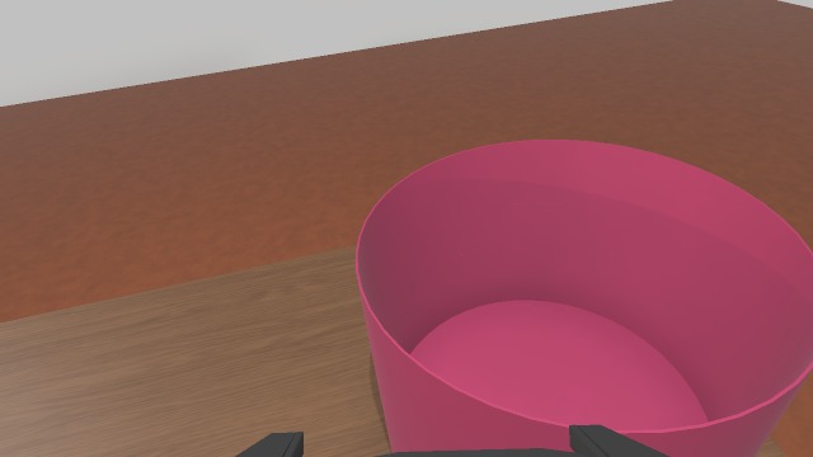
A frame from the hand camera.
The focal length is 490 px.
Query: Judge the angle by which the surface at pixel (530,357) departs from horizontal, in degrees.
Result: 0
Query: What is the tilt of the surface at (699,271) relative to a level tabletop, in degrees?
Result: 90
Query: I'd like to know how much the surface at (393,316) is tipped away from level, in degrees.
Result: 90
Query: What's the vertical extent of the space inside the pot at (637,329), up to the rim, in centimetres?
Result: 17
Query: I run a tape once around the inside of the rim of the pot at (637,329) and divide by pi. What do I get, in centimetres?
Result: 24
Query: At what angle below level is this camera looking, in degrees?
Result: 36
